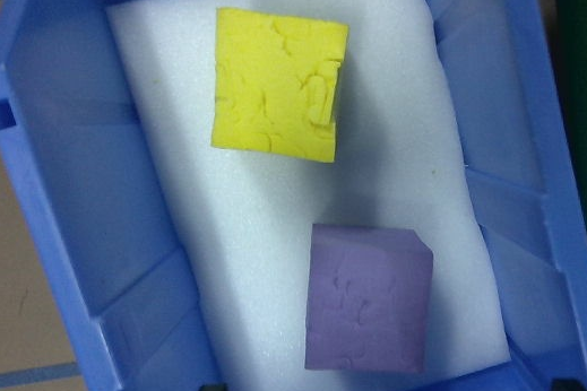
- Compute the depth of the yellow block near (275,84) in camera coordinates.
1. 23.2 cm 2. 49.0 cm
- 1
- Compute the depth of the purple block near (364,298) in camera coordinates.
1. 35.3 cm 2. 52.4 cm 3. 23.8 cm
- 3
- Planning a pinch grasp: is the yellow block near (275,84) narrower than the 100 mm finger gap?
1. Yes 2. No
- 1
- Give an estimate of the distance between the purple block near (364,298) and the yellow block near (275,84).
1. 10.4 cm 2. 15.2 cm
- 1
